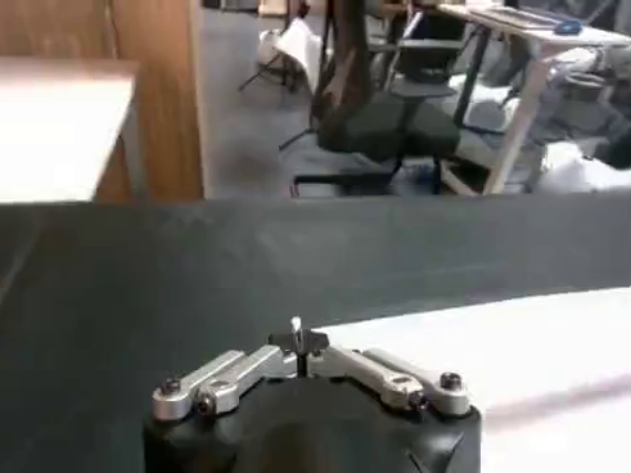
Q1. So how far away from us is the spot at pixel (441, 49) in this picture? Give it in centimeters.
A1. I'd estimate 375.4 cm.

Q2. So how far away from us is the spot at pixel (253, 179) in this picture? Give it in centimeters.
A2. I'd estimate 233.1 cm.

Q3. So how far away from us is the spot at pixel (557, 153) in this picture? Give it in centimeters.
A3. I'd estimate 215.0 cm.

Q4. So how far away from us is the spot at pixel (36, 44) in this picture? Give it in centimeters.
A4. I'd estimate 95.2 cm.

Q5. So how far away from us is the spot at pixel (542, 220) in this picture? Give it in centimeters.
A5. I'd estimate 51.4 cm.

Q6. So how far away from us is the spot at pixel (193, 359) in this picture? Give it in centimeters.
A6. I'd estimate 31.6 cm.

